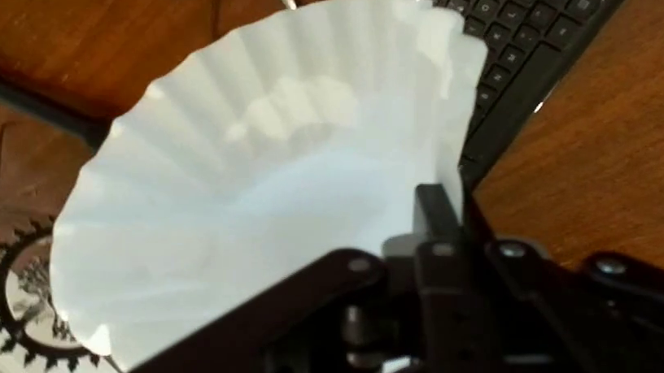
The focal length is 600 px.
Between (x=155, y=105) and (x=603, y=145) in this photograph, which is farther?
(x=603, y=145)

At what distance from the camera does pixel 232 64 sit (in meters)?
0.193

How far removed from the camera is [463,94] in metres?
0.175

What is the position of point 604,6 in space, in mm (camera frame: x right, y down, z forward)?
(194, -129, 421)

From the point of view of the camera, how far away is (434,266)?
0.121m

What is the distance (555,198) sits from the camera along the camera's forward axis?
0.528 metres

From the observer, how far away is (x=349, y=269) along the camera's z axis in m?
0.118

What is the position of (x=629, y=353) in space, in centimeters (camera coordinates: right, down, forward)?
(4.4, 2.5, 9.0)

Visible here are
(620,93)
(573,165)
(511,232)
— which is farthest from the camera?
(511,232)

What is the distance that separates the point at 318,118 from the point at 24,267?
2.260 feet

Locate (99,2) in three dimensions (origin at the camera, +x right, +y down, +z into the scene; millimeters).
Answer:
(-216, -171, 548)

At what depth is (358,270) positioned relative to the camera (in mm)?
119

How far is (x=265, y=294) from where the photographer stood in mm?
111

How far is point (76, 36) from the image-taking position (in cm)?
57.6

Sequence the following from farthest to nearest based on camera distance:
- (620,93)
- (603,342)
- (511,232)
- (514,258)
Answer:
(511,232) > (620,93) > (514,258) > (603,342)

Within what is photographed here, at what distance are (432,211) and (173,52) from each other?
0.460 metres

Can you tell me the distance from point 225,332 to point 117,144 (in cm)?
10.8

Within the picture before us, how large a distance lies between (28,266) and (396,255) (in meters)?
0.739

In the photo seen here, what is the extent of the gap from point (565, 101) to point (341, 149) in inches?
13.54

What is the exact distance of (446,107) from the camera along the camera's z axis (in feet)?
0.566

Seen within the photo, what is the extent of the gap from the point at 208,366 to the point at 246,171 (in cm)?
11.1

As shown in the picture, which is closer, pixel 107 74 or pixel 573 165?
pixel 573 165

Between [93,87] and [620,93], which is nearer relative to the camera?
[620,93]
